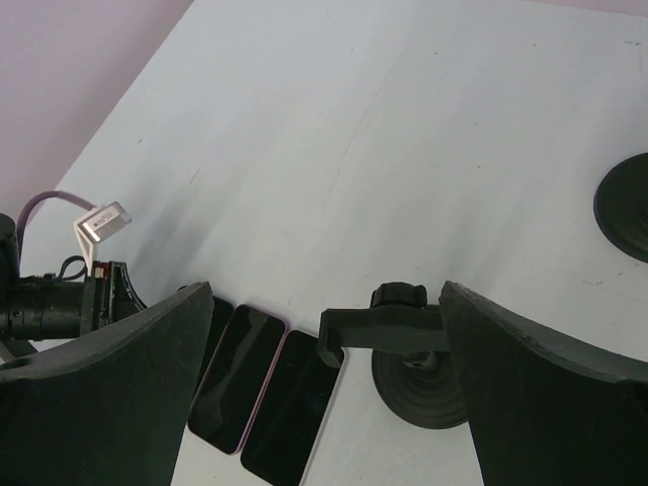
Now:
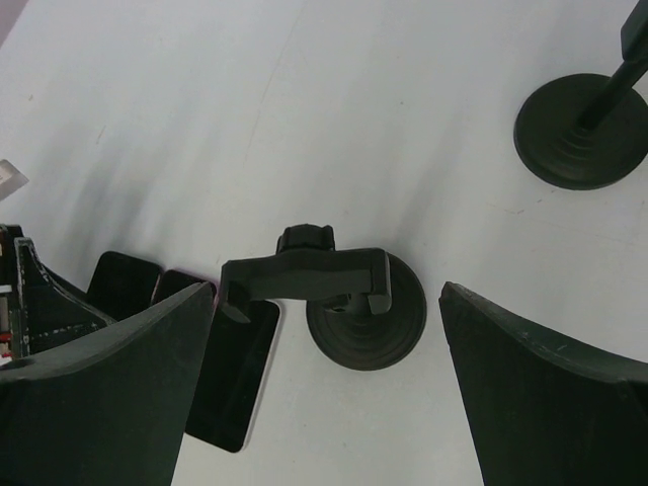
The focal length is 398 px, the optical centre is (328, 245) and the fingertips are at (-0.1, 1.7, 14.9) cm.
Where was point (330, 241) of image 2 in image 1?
[423, 300]
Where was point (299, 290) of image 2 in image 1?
[388, 342]
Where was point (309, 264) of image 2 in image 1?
[403, 320]
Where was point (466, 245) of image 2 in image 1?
[539, 312]
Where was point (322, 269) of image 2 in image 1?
[414, 326]
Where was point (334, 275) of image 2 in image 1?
[424, 333]
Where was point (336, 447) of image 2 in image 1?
out of view
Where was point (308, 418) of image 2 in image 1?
[365, 469]
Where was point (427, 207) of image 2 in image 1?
[500, 270]
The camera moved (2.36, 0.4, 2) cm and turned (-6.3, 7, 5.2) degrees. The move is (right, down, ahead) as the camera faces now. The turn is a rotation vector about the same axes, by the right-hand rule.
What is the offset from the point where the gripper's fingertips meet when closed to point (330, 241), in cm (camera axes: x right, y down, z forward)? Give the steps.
Same point in image 1: (423, 300)
Lens distortion: small
With the camera's turn undone = (423, 300) rotated by (6.3, -7, -5.2) degrees = (375, 249)
Parallax in x = 375 − 330 = 45 px
Pixels from centre = 375 − 328 = 47 px
Depth = (focal length × move right − pixels from centre × move ahead) ÷ parallax = (398 × 2.36 − 47 × 2) ÷ 45 = (939.28 − 94) ÷ 45 = 845.28 ÷ 45 = 18.8 cm
Right of the camera = (x − centre x) × depth ÷ focal length = (330 − 328) × 18.8 ÷ 398 = 0.1 cm
Down from the camera = (y − centre y) × depth ÷ focal length = (241 − 245) × 18.8 ÷ 398 = -0.2 cm
From the fingertips = (right, down, depth) − fingertips = (0.1, -0.2, 18.8) − (-0.1, 1.7, 14.9) = (0.2, -1.9, 3.9) cm
Would the fingertips close on that exact spot? no
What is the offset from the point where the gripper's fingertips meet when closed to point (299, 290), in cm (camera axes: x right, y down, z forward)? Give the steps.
Same point in image 1: (388, 342)
Lens distortion: small
With the camera's turn undone = (388, 342) rotated by (6.3, -7, -5.2) degrees = (345, 292)
Parallax in x = 345 − 299 = 46 px
Pixels from centre = 345 − 328 = 17 px
Depth = (focal length × move right − pixels from centre × move ahead) ÷ parallax = (398 × 2.36 − 17 × 2) ÷ 46 = (939.28 − 34) ÷ 46 = 905.28 ÷ 46 = 19.7 cm
Right of the camera = (x − centre x) × depth ÷ focal length = (299 − 328) × 19.7 ÷ 398 = -1.4 cm
Down from the camera = (y − centre y) × depth ÷ focal length = (290 − 245) × 19.7 ÷ 398 = 2.2 cm
From the fingertips = (right, down, depth) − fingertips = (-1.4, 2.2, 19.7) − (-0.1, 1.7, 14.9) = (-1.3, 0.5, 4.8) cm
Would the fingertips close on that exact spot? no
